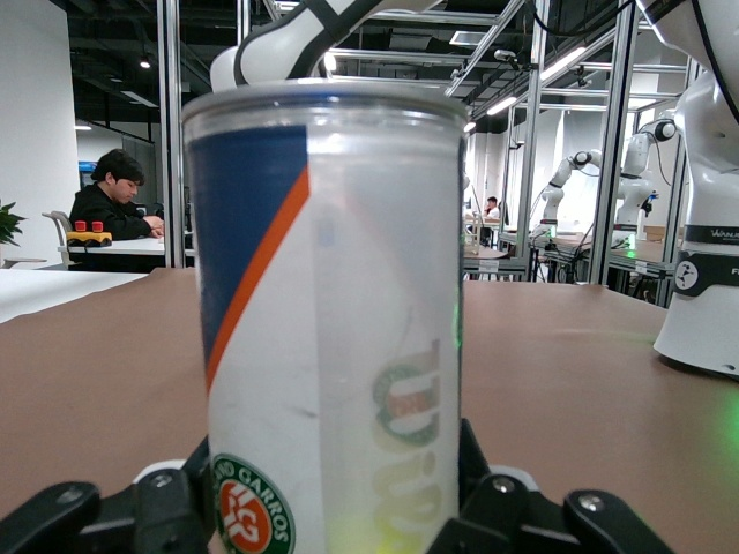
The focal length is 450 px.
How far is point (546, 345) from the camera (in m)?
0.656
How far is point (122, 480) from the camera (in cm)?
30.3
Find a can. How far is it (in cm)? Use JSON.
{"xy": [327, 184], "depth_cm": 8.6}
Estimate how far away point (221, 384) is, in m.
0.102
